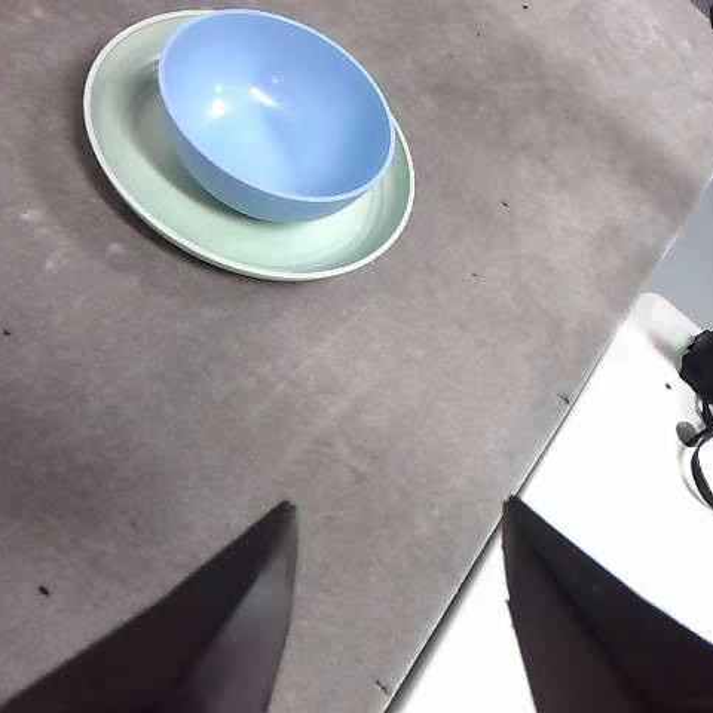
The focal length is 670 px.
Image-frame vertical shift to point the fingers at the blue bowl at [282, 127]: Up.
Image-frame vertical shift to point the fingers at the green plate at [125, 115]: Up.
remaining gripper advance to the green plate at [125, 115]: 31.2 cm.
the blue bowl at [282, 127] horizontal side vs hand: Left.
